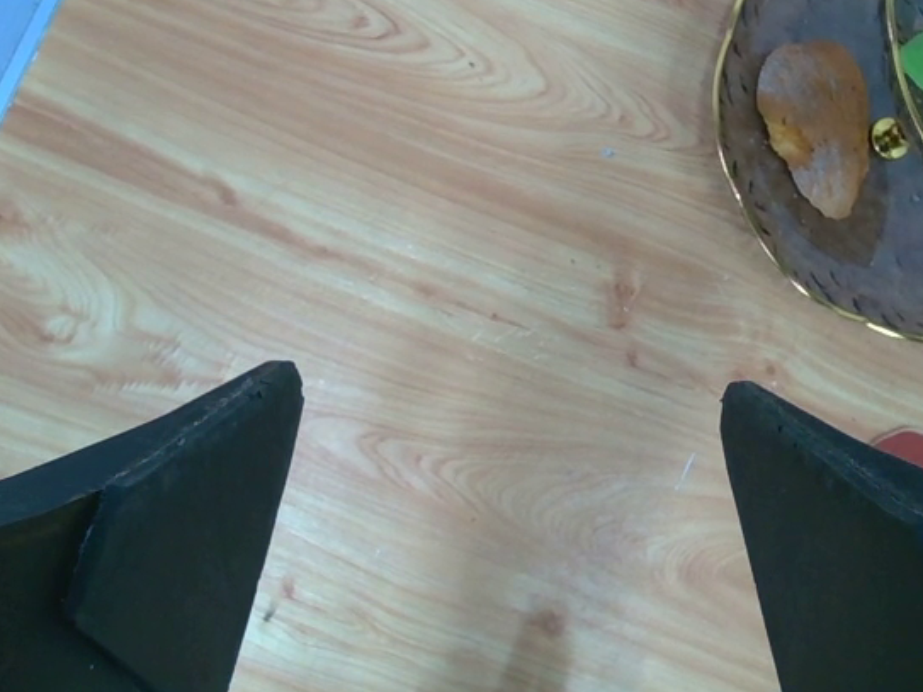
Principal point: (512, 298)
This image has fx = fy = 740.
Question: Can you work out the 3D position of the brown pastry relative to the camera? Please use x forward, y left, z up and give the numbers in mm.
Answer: [394, -162, 106]

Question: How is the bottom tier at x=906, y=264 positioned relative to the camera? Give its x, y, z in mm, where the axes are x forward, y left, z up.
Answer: [416, -225, 19]

